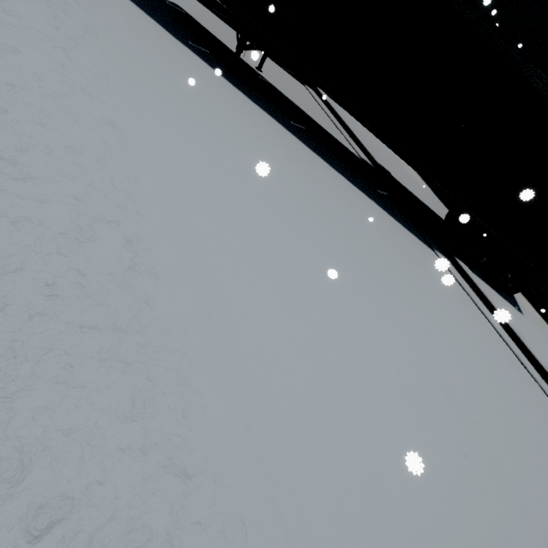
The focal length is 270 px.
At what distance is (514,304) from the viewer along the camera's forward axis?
9.15 m

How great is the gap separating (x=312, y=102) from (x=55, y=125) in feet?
34.7

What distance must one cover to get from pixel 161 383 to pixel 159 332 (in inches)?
19.3

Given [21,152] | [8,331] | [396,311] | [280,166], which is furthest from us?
[280,166]

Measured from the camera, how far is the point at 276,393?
308 cm

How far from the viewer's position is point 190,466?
2229mm

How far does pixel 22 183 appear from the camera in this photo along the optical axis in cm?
281

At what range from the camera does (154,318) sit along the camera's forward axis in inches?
109

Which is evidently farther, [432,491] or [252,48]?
[252,48]

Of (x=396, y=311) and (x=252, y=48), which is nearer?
(x=396, y=311)

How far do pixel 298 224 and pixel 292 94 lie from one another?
7.79 meters

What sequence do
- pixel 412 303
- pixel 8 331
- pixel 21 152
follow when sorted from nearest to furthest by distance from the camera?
pixel 8 331
pixel 21 152
pixel 412 303

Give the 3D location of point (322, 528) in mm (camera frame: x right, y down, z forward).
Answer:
(451, 2375, 2555)

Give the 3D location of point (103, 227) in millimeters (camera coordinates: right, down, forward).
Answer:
(-1876, -513, 3010)

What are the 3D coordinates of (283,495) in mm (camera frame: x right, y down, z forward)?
(92, 2057, 2547)

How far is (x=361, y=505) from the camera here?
113 inches

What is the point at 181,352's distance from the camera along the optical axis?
9.04 ft

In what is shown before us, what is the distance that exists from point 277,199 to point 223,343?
3.40 metres

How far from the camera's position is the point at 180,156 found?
15.2 feet

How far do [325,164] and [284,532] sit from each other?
26.2ft

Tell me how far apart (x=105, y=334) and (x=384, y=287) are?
5.07 m

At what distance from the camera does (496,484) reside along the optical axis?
4137 millimetres

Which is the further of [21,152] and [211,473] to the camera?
[21,152]
